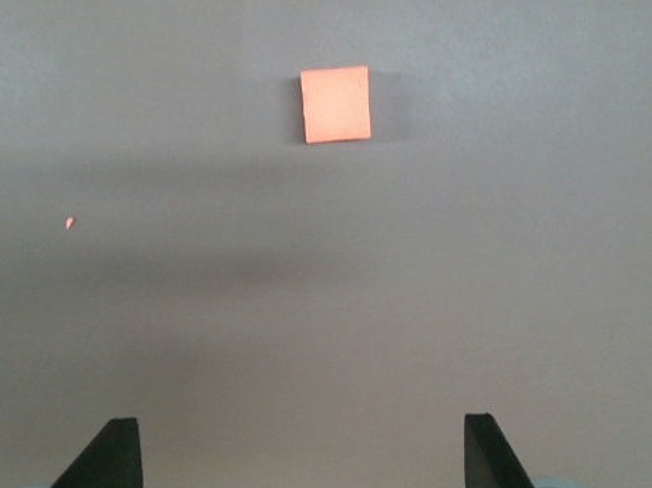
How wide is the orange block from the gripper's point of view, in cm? Around 5.7 centimetres, I'd say.
